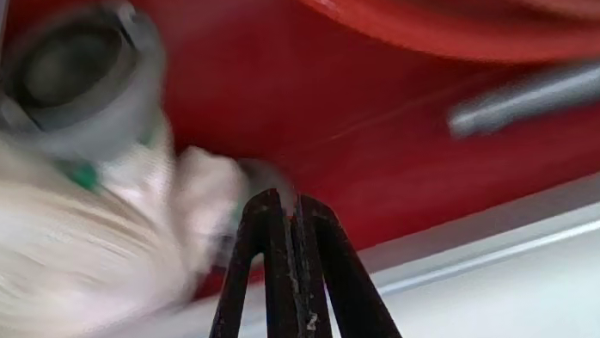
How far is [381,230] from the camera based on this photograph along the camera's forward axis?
494 mm

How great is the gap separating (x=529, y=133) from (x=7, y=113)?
396 millimetres

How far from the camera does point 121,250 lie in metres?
0.38

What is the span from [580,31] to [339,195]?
0.28 m

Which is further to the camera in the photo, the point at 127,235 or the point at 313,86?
the point at 313,86

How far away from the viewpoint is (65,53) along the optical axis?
1.079 feet

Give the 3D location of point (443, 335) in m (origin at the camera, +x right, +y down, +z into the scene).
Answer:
(0.098, 0.115, 0.383)

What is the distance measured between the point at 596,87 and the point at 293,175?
25.9cm

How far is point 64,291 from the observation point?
1.347 feet

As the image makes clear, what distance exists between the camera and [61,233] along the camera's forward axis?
342 mm

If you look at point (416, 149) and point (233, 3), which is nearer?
point (233, 3)

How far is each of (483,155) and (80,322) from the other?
14.74 inches

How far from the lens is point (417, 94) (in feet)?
1.75

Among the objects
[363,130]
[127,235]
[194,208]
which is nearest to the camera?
[127,235]

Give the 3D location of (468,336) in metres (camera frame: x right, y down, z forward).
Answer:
(0.113, 0.114, 0.378)

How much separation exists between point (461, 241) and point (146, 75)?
0.24 meters

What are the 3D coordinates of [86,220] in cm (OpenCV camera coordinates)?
(-13.6, 3.3, 33.9)

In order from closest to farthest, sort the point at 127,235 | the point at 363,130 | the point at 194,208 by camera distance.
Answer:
the point at 127,235 → the point at 194,208 → the point at 363,130

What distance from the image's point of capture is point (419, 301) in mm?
401

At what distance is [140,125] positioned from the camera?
0.32 metres

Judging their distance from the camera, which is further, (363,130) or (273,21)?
(363,130)

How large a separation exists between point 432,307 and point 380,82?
0.21 meters

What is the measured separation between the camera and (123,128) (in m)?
0.31
